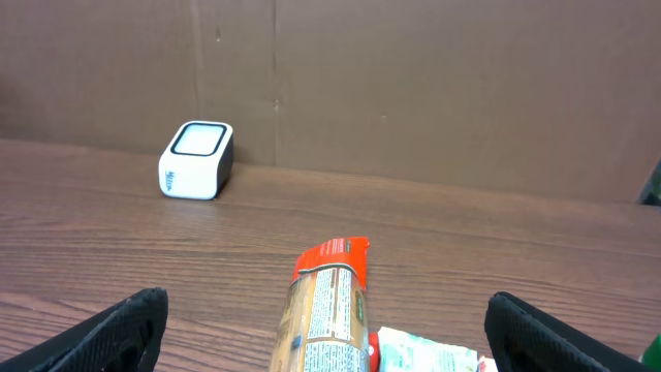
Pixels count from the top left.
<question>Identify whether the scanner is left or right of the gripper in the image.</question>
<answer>Left</answer>
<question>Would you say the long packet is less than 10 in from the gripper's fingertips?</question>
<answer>Yep</answer>
